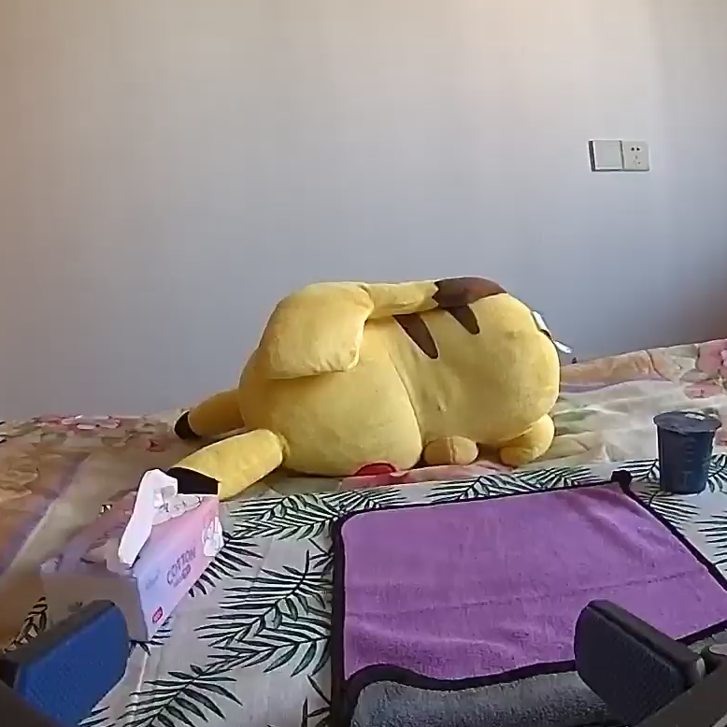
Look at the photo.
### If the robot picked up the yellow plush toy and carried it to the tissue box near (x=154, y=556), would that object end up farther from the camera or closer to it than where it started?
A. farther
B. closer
B.

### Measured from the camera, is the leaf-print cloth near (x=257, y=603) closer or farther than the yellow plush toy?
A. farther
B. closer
B.

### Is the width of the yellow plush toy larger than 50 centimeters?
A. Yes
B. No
B.

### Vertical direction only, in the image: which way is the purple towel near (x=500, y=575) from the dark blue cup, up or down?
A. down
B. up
A.

